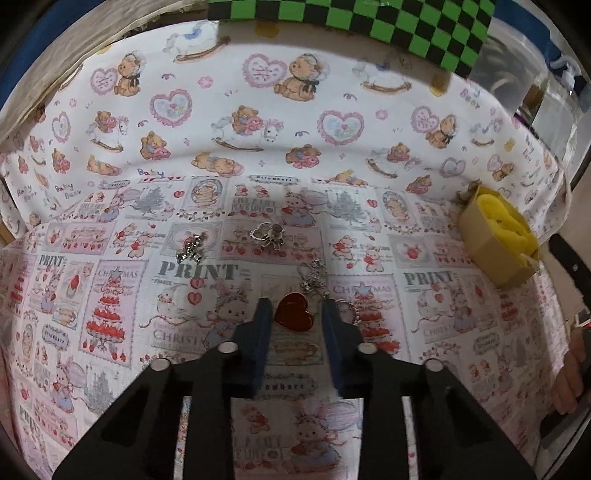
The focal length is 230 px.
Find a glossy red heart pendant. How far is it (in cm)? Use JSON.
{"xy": [292, 314], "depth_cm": 12.7}
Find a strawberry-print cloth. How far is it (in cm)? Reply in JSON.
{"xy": [103, 247], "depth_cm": 13.5}
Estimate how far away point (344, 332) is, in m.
0.09
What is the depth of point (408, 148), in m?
0.17
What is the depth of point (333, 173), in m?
0.20
